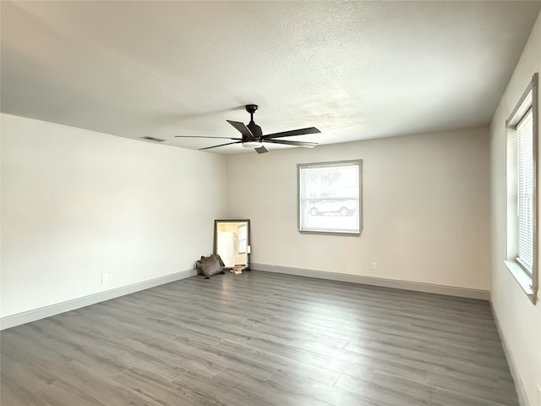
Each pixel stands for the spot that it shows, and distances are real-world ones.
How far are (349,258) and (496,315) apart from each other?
91.6 inches

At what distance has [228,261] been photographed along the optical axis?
6.63m

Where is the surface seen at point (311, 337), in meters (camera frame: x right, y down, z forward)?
(0.44, 1.45, 3.30)

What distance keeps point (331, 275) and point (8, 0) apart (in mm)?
5409

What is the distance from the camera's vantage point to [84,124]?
418 centimetres

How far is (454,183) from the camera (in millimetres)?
4699

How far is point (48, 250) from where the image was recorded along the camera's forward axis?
4.04m

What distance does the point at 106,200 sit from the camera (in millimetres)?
4742

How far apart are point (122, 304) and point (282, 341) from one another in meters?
2.62

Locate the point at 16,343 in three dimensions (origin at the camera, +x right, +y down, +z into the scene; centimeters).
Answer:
(-267, 148, 322)

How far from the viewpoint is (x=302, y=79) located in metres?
2.66

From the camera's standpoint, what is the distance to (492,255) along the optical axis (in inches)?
162

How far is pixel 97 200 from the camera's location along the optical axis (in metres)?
4.62

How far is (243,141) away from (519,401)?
322 cm

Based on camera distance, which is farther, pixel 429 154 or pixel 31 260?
pixel 429 154

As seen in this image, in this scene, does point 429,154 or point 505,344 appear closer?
point 505,344

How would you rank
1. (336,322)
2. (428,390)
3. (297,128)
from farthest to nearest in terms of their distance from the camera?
(297,128)
(336,322)
(428,390)

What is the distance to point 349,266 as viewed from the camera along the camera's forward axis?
5.57m

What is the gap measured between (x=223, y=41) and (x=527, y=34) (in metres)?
1.96

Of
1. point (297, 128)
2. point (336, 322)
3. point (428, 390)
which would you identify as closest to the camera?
point (428, 390)

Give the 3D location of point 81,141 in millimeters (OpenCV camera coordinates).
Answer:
(-2719, -882, 4398)

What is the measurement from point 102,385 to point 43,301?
2202 mm

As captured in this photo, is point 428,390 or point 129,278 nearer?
point 428,390
